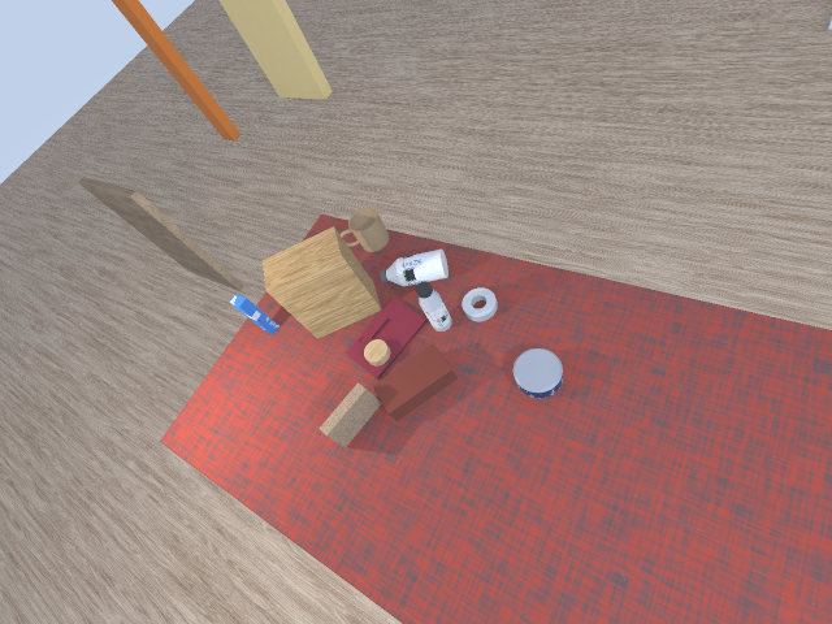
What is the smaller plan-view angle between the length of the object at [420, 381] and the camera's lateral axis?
30 degrees
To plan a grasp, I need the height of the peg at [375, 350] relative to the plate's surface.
19mm
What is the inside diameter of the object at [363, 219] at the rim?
68mm
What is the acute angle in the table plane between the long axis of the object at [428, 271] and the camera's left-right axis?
1 degree
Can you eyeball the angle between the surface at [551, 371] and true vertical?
89 degrees
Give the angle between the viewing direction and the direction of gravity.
36 degrees
